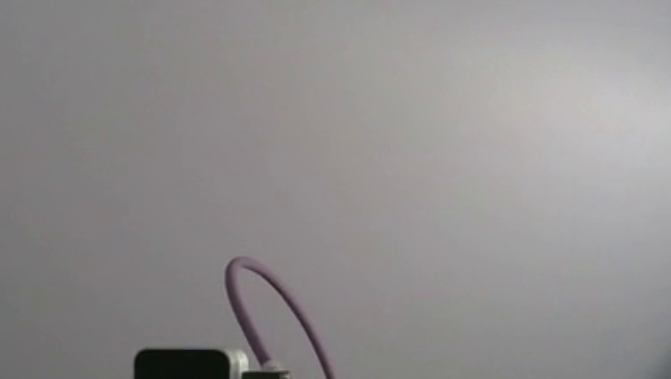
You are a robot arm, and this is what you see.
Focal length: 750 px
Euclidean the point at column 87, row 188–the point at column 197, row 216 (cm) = 13.0
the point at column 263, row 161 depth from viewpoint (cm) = 81.6
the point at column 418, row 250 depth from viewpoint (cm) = 81.4
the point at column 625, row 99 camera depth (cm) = 82.2
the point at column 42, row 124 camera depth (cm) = 81.5
